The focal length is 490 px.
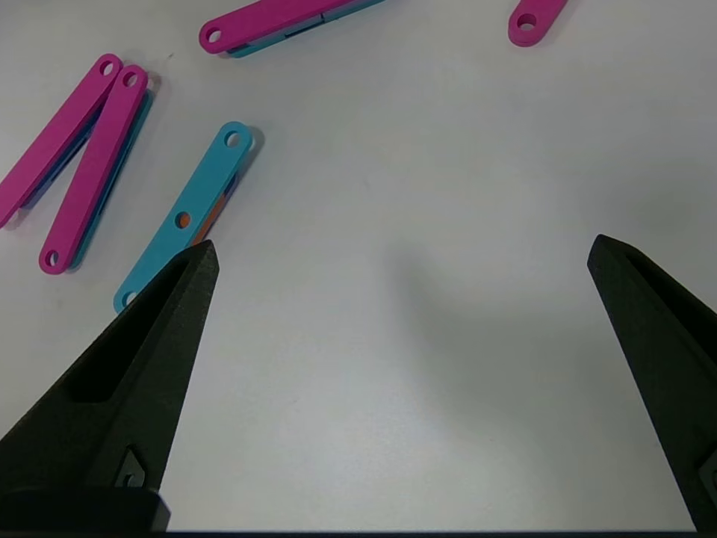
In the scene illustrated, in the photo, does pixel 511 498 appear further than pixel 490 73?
No

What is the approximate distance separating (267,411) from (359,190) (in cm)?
11.8

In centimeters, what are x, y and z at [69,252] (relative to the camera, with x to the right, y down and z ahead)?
(-16.1, -0.9, 27.3)

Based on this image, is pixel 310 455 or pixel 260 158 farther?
pixel 260 158

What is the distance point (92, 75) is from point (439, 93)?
20.5 cm

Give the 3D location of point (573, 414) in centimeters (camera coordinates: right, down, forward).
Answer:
(9.0, 6.1, 20.1)

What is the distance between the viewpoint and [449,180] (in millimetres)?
235

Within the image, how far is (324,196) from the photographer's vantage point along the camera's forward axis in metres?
0.250

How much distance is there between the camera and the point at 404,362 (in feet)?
0.733

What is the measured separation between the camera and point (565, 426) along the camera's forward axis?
0.201 metres

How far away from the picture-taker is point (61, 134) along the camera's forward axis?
0.289 meters

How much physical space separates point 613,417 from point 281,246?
0.170 m

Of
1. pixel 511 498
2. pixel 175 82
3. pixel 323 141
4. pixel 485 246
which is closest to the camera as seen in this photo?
pixel 511 498

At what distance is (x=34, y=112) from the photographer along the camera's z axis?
0.314m

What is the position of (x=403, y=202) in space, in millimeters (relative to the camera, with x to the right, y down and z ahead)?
(22, -32, 239)

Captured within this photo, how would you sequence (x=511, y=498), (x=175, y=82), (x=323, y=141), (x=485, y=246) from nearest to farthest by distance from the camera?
(x=511, y=498) < (x=485, y=246) < (x=323, y=141) < (x=175, y=82)

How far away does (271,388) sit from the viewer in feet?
0.780

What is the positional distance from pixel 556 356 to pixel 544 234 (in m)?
0.055

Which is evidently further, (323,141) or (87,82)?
(87,82)

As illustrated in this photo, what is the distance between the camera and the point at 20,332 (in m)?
0.285

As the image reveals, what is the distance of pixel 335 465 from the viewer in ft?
0.730

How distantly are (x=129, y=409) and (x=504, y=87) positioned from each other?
22.3cm

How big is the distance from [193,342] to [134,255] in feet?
0.621
